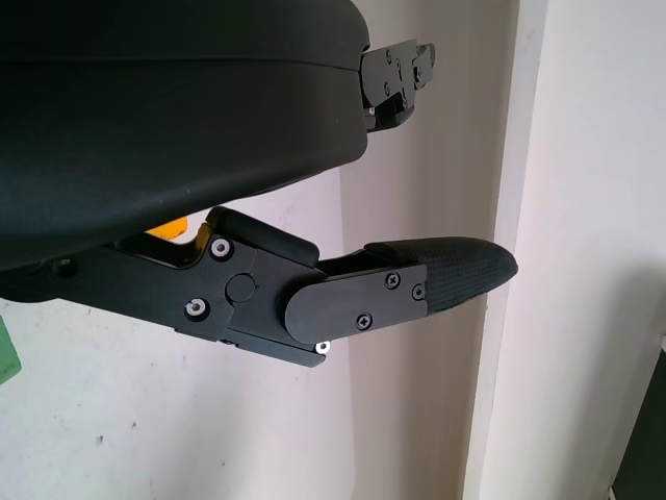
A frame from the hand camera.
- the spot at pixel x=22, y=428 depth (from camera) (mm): 172
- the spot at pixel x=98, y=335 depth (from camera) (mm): 212
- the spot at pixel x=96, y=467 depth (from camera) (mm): 217
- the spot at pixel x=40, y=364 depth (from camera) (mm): 181
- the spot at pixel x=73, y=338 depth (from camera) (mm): 197
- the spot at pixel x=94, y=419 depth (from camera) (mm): 213
